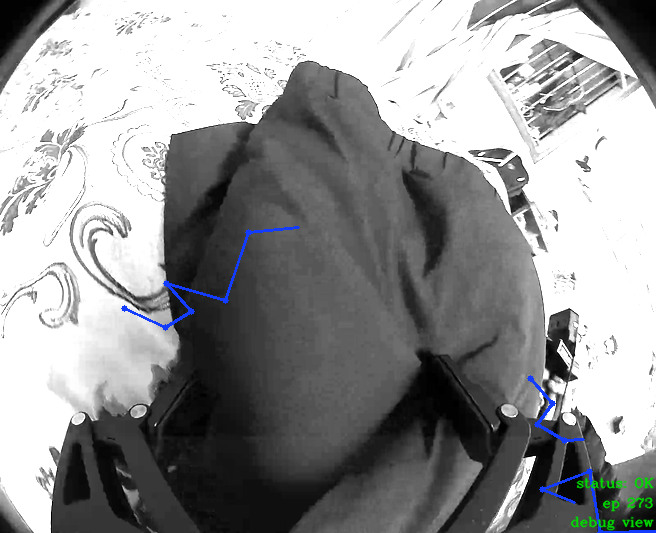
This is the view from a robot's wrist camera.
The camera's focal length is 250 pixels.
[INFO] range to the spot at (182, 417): 2.7 inches
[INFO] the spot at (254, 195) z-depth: 3.6 inches
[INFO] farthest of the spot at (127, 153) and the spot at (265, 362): the spot at (127, 153)
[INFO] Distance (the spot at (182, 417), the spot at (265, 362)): 1.5 inches
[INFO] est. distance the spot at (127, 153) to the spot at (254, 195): 3.9 inches
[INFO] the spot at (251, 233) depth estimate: 3.4 inches
